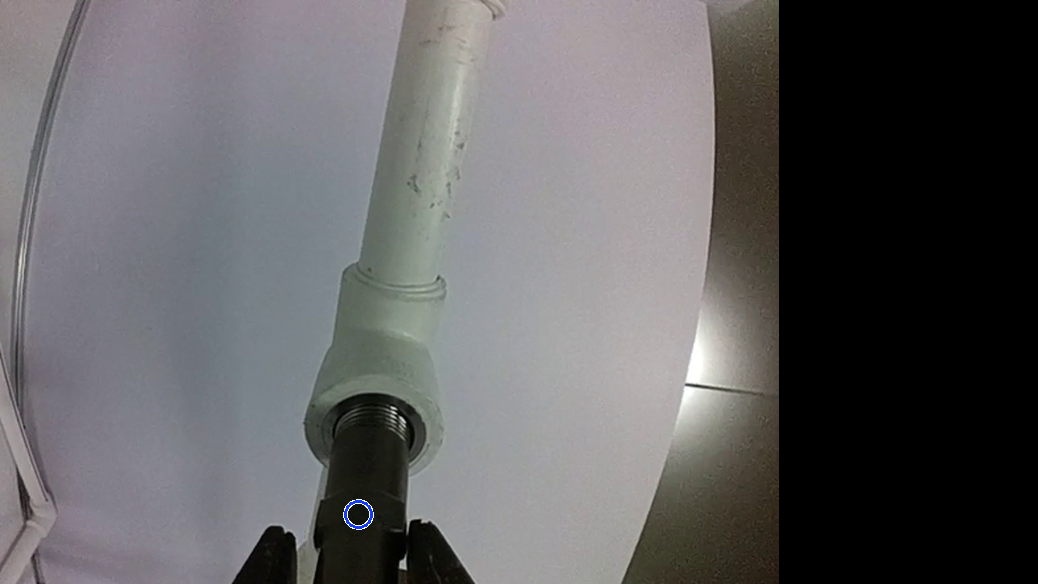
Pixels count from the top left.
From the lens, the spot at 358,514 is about 0.085 m away.
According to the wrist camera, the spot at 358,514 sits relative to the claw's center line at 0.014 m up.
